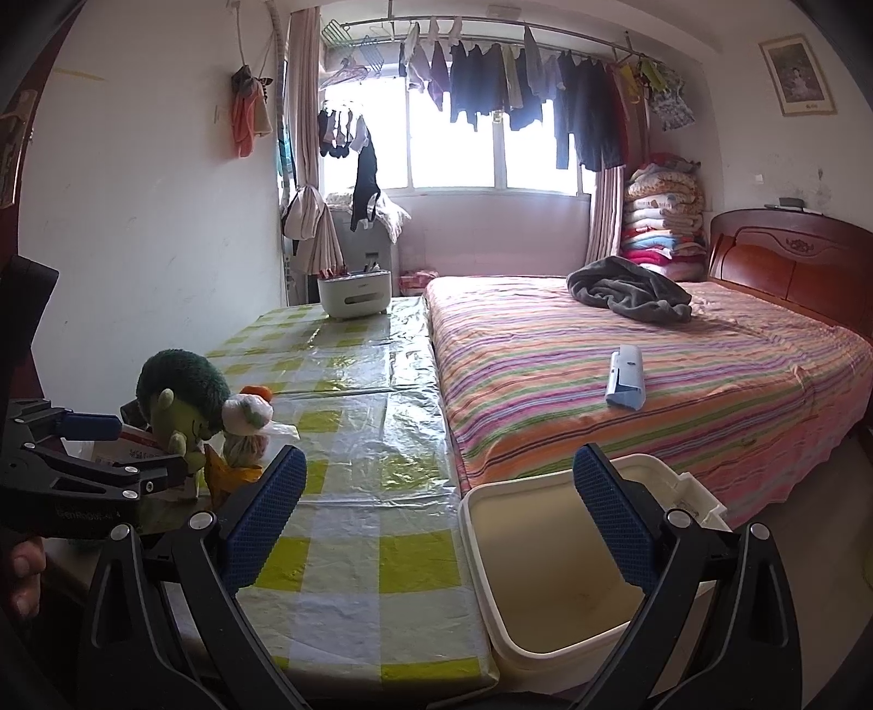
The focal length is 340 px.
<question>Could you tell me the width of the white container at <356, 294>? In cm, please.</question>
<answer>Looks like 11.9 cm.</answer>
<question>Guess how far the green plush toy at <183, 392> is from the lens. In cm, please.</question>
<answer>Around 24.6 cm.</answer>
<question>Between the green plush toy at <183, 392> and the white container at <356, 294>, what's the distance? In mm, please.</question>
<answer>Around 677 mm.</answer>
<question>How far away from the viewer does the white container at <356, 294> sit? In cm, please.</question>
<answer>The depth is 89.1 cm.</answer>
